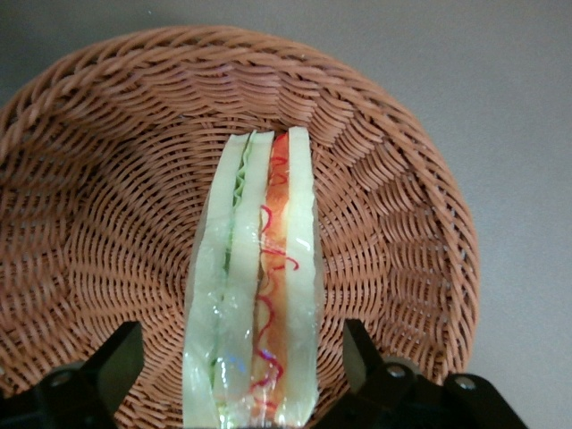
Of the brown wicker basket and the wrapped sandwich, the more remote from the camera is the brown wicker basket.
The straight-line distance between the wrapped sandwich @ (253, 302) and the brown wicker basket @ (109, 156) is 6 in.
